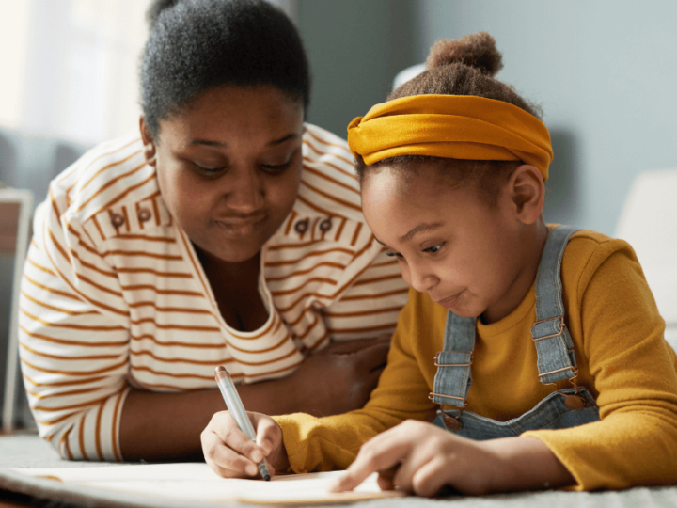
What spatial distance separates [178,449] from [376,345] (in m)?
0.30

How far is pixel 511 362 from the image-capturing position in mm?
745

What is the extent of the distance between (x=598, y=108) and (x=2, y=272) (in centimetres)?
216

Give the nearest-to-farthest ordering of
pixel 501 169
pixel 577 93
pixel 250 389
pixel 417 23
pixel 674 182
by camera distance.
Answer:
1. pixel 501 169
2. pixel 250 389
3. pixel 674 182
4. pixel 577 93
5. pixel 417 23

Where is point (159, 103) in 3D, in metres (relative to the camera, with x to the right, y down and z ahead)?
(-0.22, -0.19, 0.87)

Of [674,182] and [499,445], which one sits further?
[674,182]

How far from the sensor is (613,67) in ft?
8.48

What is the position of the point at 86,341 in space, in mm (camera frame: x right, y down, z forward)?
(-338, 118, 940)

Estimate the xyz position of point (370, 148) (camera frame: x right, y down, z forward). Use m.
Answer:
(0.03, -0.11, 0.72)

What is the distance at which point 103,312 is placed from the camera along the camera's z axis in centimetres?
94

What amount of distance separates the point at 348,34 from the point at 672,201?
161 centimetres

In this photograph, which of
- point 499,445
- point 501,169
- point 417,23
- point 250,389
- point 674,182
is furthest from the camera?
point 417,23

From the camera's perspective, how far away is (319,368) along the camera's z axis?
94 centimetres

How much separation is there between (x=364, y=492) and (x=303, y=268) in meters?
0.50

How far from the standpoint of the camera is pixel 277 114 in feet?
2.74

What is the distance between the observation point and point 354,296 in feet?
3.30

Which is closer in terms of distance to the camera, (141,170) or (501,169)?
(501,169)

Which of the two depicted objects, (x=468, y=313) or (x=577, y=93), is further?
(x=577, y=93)

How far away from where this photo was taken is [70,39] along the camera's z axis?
7.33 feet

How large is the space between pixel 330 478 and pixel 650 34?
2413 millimetres

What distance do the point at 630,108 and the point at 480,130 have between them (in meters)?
2.13

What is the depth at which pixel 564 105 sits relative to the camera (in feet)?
8.88

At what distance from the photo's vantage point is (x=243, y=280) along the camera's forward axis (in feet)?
3.39
